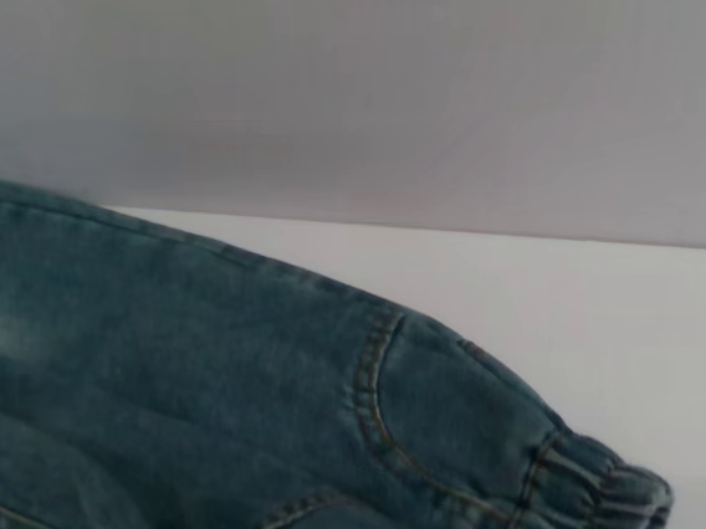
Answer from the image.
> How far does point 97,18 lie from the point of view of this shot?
33.4 cm.
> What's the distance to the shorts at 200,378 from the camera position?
38.0 cm.
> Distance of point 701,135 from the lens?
33.7 cm.
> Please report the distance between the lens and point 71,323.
40.3 cm.
